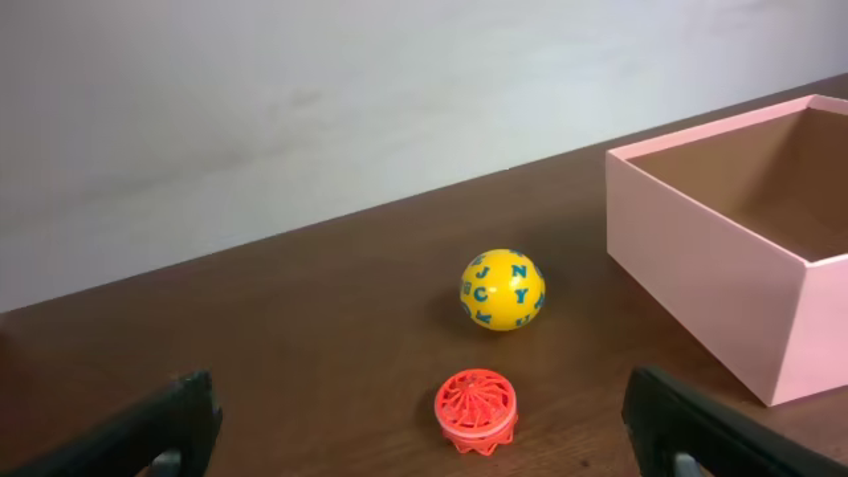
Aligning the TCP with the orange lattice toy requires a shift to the right.
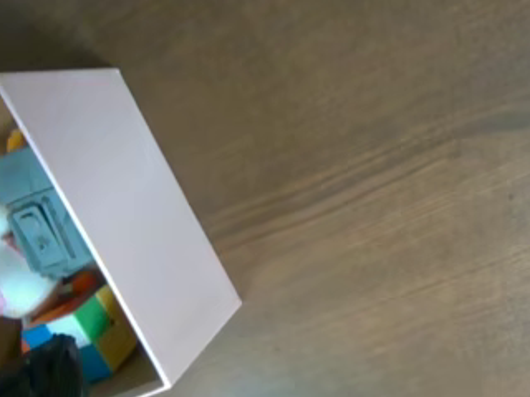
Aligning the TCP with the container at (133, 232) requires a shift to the left.
